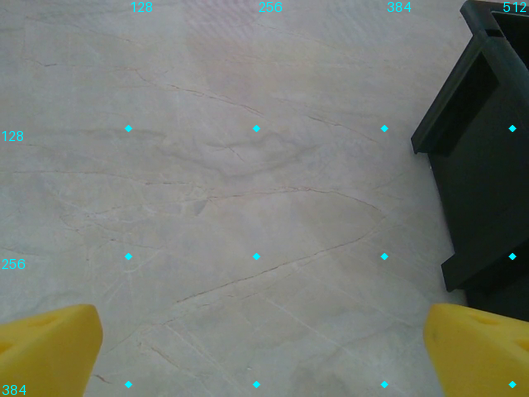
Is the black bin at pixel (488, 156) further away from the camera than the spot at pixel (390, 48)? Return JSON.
{"result": false}

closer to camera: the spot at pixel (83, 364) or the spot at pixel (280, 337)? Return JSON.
{"result": "spot at pixel (83, 364)"}

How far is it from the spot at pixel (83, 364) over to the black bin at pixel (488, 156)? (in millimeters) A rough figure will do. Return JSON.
{"result_mm": 175}

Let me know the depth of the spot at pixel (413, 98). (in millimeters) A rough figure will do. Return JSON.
{"result_mm": 245}

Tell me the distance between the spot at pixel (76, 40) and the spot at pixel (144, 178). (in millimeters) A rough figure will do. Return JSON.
{"result_mm": 167}

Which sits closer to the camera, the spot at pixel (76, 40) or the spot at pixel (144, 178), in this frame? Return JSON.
{"result": "spot at pixel (144, 178)"}

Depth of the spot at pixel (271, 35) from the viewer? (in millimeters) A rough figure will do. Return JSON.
{"result_mm": 287}

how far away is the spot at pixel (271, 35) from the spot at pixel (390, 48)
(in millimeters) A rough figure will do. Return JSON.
{"result_mm": 107}

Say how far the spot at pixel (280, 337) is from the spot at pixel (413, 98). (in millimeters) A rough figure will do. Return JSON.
{"result_mm": 204}

